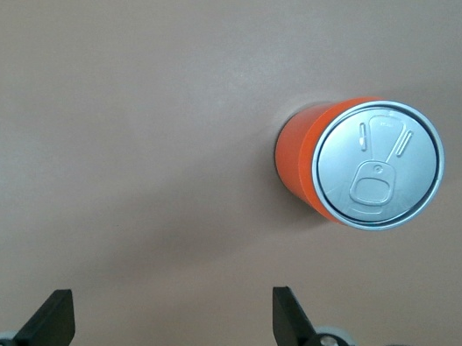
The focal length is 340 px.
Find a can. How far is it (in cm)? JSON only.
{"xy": [362, 158], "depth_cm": 42.5}
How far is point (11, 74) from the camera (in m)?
0.627
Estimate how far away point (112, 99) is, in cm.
62.5
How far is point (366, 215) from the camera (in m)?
0.436
